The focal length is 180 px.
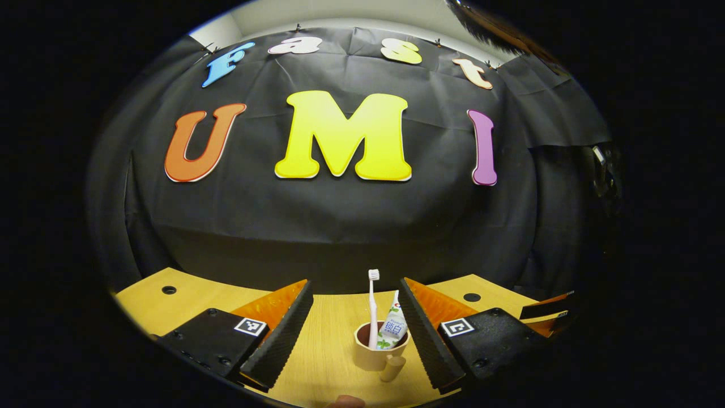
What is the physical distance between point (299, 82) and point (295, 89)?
1.49 inches

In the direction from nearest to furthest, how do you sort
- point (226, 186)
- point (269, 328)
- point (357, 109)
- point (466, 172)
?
point (269, 328) → point (226, 186) → point (357, 109) → point (466, 172)

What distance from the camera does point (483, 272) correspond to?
20.44 inches

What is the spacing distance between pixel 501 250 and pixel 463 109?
0.623m

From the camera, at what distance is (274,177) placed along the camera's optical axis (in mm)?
400

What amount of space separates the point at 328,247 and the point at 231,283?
303mm

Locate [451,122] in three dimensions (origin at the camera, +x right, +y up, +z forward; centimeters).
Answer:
(30.0, 32.4, 48.4)

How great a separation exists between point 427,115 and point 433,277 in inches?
22.26

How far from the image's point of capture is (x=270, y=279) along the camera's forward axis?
14.95 inches

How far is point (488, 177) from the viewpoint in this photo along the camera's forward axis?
500mm

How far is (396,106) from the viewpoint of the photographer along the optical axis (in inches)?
17.65

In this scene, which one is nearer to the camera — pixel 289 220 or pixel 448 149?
pixel 289 220

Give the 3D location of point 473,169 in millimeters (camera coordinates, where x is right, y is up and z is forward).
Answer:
(365, 143, 493)

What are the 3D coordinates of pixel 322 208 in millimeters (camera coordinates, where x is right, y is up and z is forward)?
(-91, 1, 416)

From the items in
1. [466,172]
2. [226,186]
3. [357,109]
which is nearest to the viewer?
[226,186]

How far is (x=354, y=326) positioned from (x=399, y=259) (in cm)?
22.7

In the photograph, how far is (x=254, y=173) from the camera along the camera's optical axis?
1.271 ft

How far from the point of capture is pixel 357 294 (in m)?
0.413

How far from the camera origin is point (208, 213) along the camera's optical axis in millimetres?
346

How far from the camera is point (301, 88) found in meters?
0.404

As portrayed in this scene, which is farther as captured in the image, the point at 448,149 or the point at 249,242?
the point at 448,149

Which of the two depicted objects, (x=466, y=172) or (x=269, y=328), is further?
(x=466, y=172)

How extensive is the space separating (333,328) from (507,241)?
70.9 centimetres
